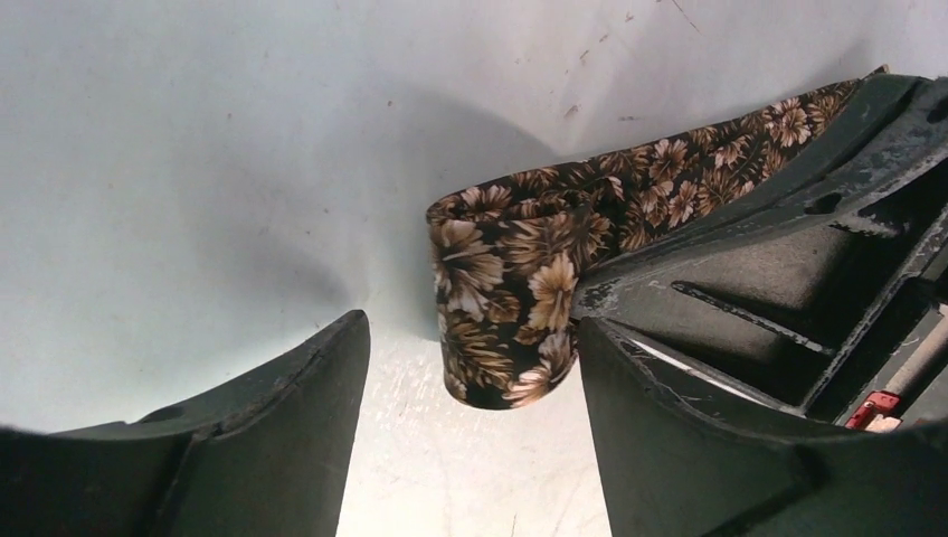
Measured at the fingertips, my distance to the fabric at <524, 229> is 3.7 cm.
